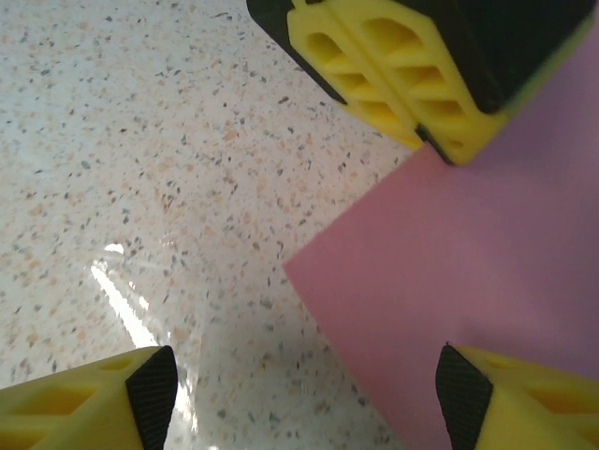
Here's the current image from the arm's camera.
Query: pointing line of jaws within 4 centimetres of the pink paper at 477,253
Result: no
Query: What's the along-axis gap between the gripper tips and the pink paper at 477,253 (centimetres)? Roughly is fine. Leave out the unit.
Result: 4
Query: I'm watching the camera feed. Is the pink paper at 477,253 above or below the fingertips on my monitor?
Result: above
